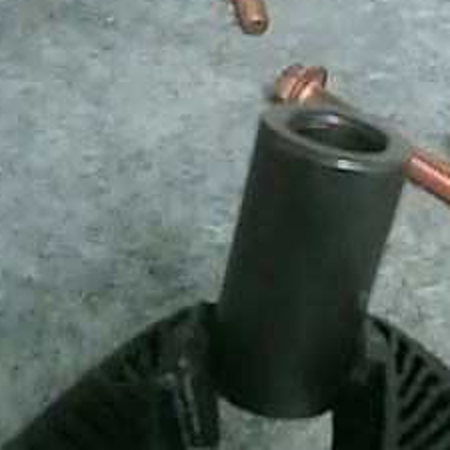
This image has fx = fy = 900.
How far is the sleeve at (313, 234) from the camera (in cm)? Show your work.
Real size ≈ 4.0 cm
Opposite edges: (273, 416), (343, 104)
Size in the image = sqrt((343 - 273)^2 + (416 - 104)^2) = 320 px
Distance = focal length * real size / size in the image = 900 * 4.0 / 320 = 11.2 cm
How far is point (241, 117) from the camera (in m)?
0.278
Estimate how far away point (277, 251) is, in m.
0.106
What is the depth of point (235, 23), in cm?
31.3
